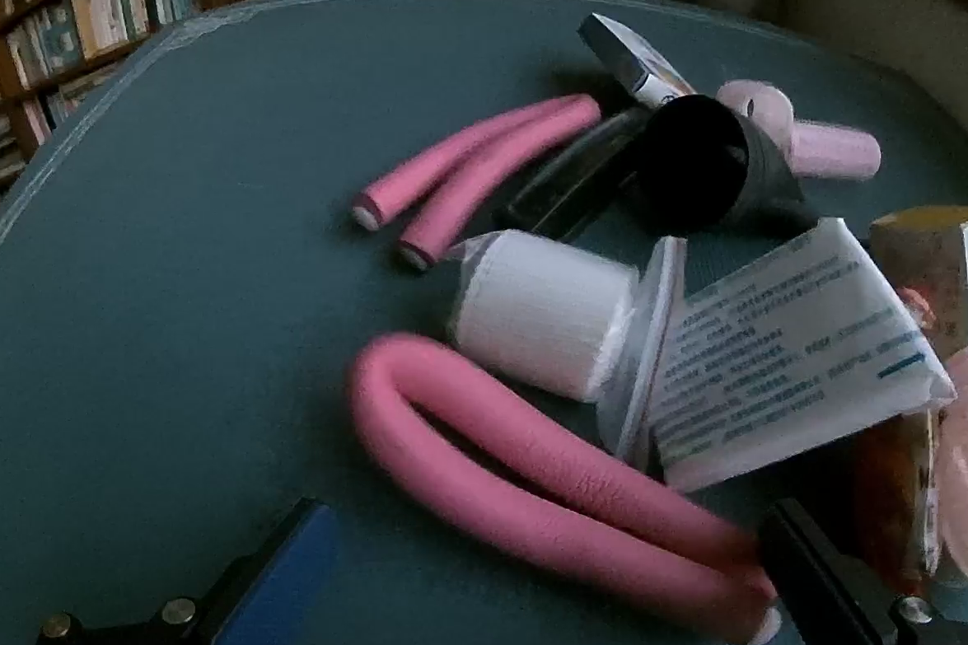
Operator: How far does the printed white packet lie from the point of view of this shot (centimeters)? Roughly is fine. Use a full sentence.
Robot: The camera is separated from the printed white packet by 11 cm.
Operator: Now determine: the green table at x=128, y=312 or the bent pink foam roller, which is farther from the camera? Use a full sentence.
Robot: Out of the green table and the bent pink foam roller, the one further from the camera is the green table.
Operator: Nearer to camera: the white roll, or the black cup? Use a full sentence.
Robot: Comparing how far the white roll and the black cup are from the camera, the nearer is the white roll.
